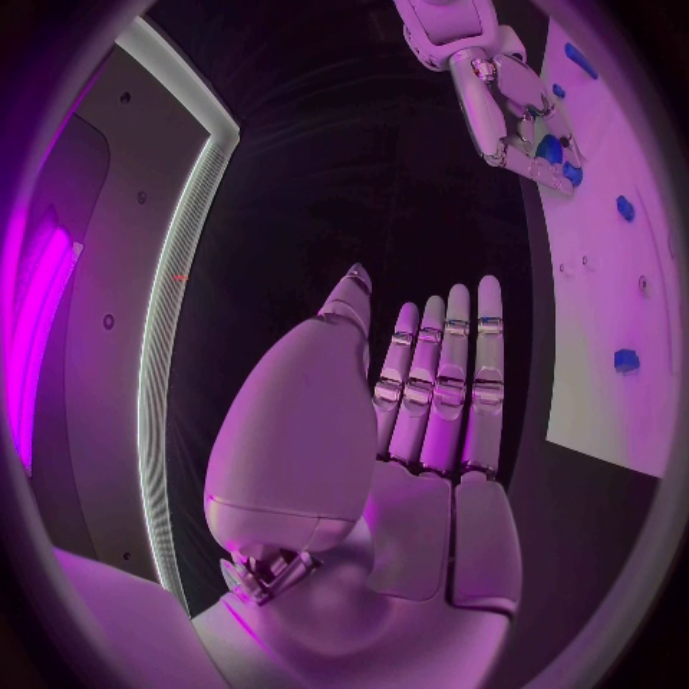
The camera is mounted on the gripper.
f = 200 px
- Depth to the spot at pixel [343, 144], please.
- It's roughly 76.0 cm from the lens.
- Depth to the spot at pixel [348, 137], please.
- It's roughly 76.2 cm from the lens.
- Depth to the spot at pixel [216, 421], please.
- It's roughly 74.1 cm from the lens.
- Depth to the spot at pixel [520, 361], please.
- It's roughly 42.1 cm from the lens.
